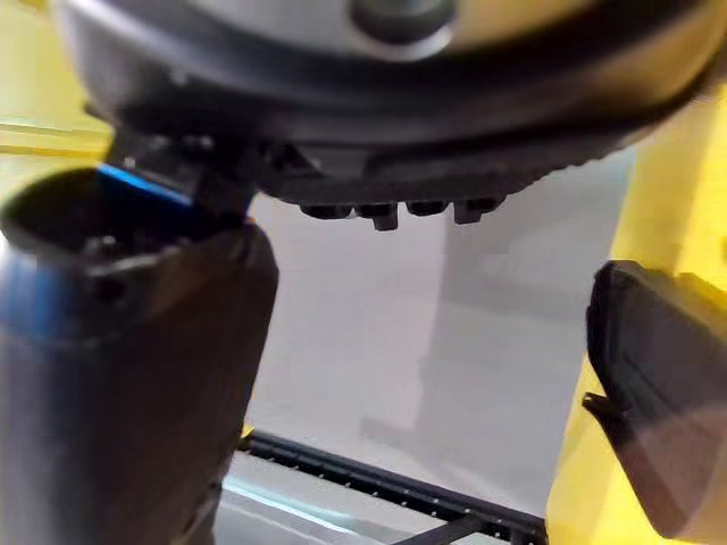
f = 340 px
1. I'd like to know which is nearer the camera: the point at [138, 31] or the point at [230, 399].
the point at [138, 31]
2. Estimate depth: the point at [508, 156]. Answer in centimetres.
6.2 centimetres
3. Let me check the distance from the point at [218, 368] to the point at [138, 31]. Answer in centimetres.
5.4 centimetres
